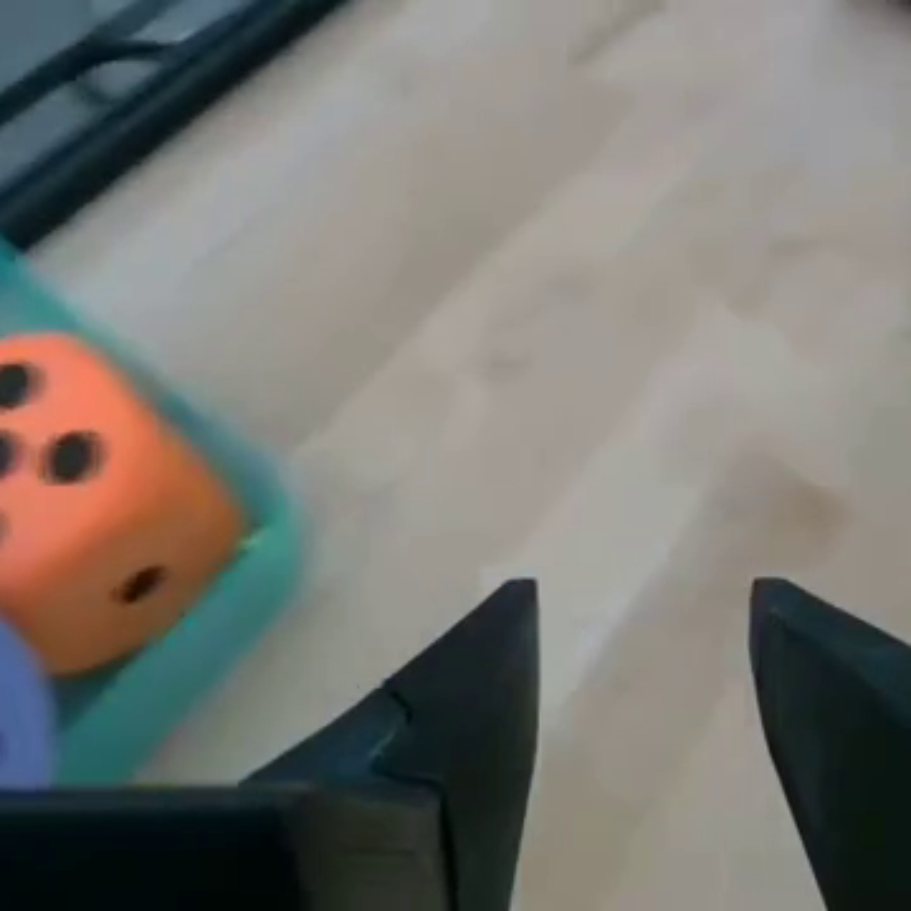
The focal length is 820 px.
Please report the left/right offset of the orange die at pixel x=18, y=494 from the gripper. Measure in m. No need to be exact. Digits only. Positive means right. -0.16
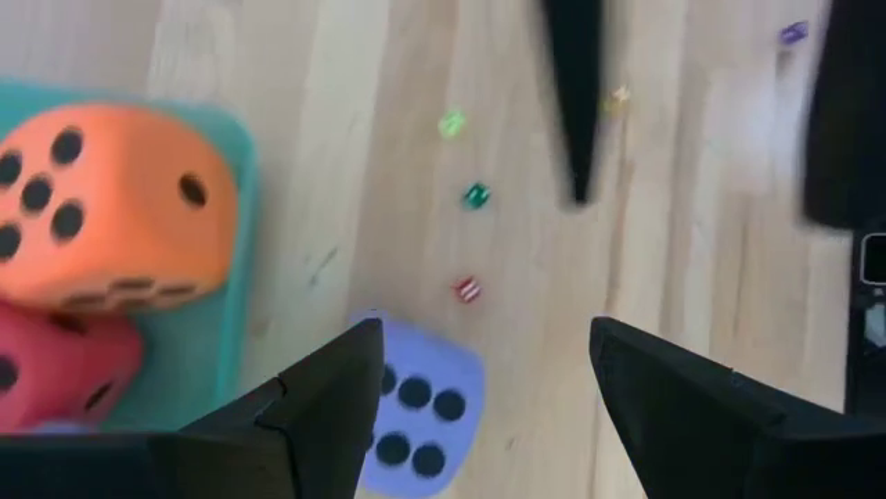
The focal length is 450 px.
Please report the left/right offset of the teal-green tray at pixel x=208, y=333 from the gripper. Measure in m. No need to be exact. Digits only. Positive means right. -0.16
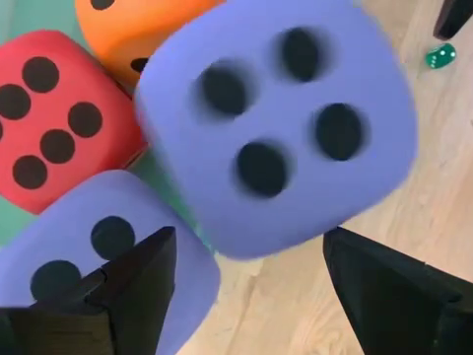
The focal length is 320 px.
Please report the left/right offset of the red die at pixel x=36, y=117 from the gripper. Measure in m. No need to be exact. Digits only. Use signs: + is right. -0.10
